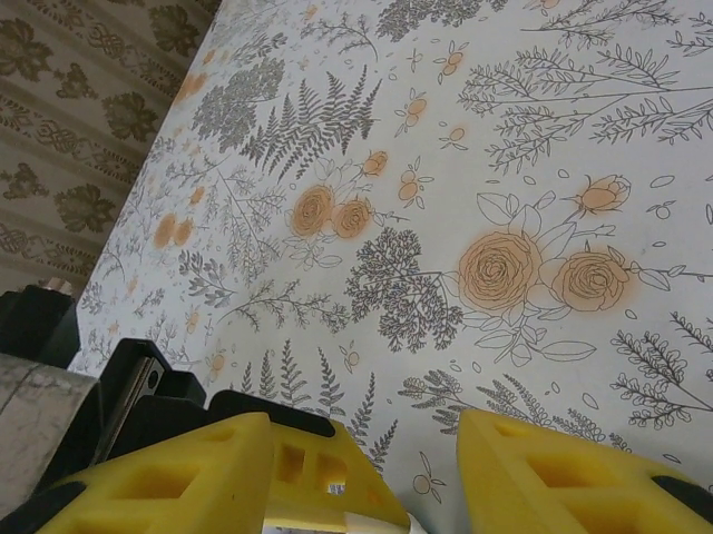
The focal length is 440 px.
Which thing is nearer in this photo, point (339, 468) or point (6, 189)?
point (339, 468)

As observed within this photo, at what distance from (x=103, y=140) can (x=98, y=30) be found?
0.14m

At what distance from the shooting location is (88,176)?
57.8 centimetres

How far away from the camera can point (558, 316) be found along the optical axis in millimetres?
182

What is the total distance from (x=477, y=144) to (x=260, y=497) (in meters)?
0.21

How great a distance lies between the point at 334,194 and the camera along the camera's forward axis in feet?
0.98

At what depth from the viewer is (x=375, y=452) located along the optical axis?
0.701ft

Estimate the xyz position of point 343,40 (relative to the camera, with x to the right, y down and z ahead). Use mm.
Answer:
(-13, -187, 357)

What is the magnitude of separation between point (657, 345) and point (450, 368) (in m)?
0.08

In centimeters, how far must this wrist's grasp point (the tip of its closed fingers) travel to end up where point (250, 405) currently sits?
5.4

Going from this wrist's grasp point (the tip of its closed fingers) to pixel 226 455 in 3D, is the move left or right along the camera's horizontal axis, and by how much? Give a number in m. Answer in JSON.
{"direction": "left", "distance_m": 0.023}

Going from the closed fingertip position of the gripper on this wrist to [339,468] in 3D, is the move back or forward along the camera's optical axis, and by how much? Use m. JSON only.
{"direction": "forward", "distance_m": 0.044}

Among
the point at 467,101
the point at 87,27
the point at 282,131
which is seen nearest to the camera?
the point at 467,101

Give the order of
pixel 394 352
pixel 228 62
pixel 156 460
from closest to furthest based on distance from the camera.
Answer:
pixel 156 460 < pixel 394 352 < pixel 228 62

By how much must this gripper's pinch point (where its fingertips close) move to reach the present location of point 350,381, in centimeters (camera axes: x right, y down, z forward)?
(-0.6, 2.7, 14.4)

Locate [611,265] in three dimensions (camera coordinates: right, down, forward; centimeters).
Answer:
(10.3, -0.1, 17.6)

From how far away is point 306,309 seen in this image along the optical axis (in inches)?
10.90

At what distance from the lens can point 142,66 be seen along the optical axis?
59.5 centimetres

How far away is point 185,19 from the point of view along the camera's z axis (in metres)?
0.62

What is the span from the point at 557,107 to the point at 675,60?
49mm

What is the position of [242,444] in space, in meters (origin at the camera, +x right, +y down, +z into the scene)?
(-0.020, 0.031, 0.076)

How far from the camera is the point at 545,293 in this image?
18.9 centimetres

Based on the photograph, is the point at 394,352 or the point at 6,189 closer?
the point at 394,352

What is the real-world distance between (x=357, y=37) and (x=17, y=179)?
1.511 feet

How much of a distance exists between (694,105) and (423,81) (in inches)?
5.98

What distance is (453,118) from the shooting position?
0.836ft
